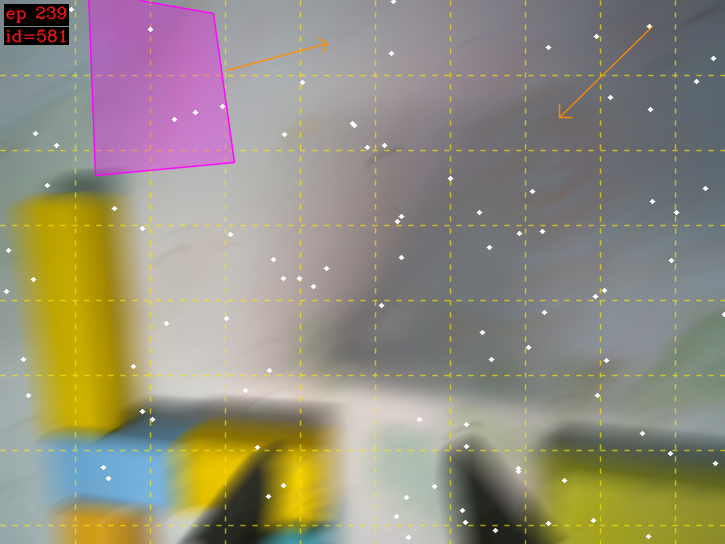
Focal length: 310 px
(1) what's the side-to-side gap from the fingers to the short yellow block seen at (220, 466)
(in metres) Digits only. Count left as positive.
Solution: 0.053
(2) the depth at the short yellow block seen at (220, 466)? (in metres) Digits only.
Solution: 0.121
